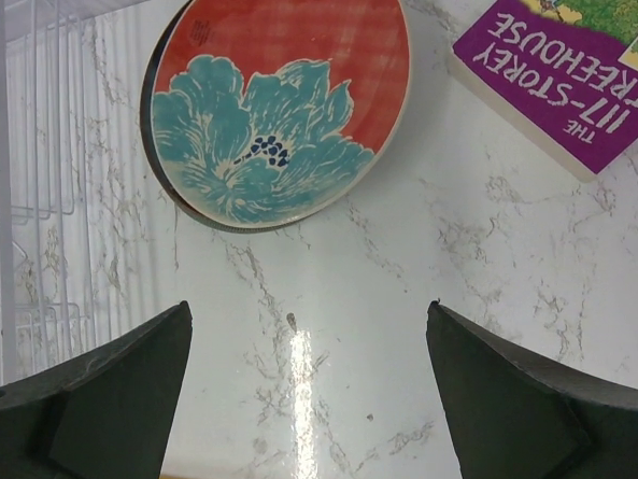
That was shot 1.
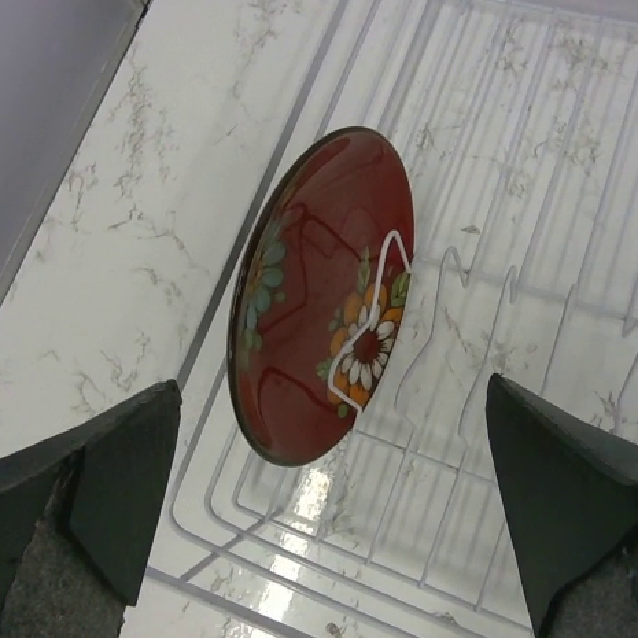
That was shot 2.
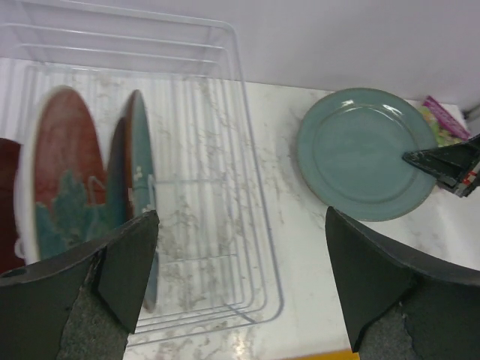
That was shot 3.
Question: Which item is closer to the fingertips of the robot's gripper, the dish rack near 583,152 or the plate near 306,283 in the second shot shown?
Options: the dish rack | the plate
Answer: the plate

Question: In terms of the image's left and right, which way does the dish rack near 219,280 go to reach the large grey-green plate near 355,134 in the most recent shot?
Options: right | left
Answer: right

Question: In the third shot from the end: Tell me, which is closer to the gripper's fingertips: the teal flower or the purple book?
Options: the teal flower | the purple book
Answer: the teal flower

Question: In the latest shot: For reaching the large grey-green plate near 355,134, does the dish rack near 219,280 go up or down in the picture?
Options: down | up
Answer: up

